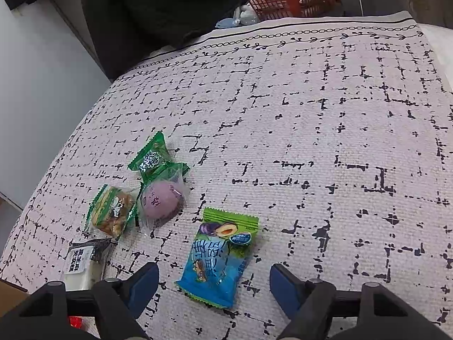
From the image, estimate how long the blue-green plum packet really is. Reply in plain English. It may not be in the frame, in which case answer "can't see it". Measured end to end, the blue-green plum packet is approximately 6.2 centimetres.
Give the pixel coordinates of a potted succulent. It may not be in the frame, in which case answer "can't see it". can't see it
